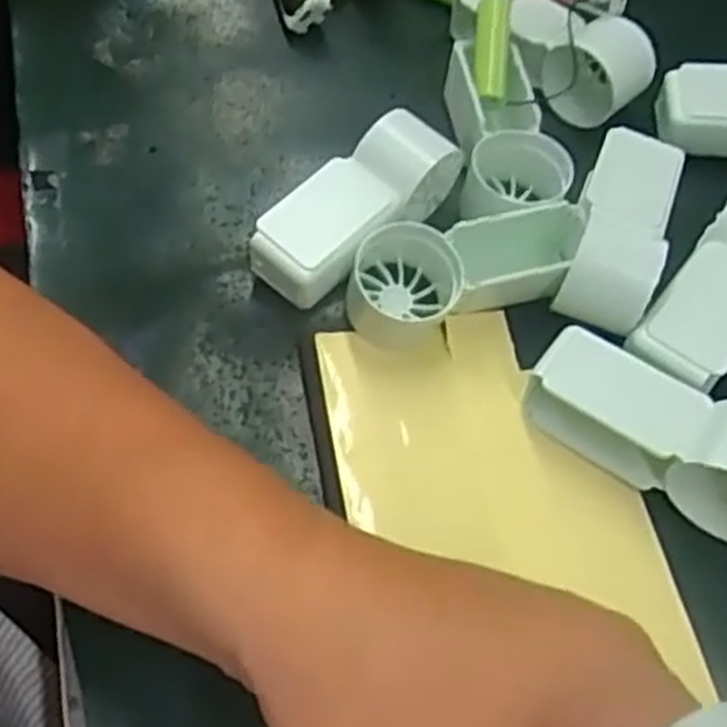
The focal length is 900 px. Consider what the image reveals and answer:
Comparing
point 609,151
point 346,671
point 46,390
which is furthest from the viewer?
point 609,151

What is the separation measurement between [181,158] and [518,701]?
0.910ft

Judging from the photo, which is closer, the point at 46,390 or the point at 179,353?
the point at 46,390

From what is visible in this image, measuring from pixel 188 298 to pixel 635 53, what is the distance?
0.228 meters

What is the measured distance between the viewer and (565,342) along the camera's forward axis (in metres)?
0.333

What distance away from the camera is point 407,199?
13.84 inches

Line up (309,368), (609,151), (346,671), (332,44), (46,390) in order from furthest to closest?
(332,44), (609,151), (309,368), (46,390), (346,671)

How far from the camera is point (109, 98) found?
403 millimetres

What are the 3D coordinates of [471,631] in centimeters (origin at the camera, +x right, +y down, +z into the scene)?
(2.2, 5.6, 19.6)

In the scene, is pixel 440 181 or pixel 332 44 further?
pixel 332 44

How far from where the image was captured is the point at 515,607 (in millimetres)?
206

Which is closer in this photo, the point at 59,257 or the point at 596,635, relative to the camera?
the point at 596,635

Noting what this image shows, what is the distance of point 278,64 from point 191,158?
0.234 feet

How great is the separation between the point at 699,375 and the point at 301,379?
0.464 ft

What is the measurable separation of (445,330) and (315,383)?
5.6 cm

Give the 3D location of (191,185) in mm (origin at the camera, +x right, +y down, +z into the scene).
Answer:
(-74, -76, 377)

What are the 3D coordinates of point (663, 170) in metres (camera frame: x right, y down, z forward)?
(0.121, -0.078, 0.370)

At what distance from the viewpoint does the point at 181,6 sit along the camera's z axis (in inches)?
17.26

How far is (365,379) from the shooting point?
0.343 m

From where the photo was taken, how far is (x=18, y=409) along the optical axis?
255 mm

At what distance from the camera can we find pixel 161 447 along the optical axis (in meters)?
0.246

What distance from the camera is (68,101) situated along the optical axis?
40.0 centimetres

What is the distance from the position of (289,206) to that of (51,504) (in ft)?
0.493
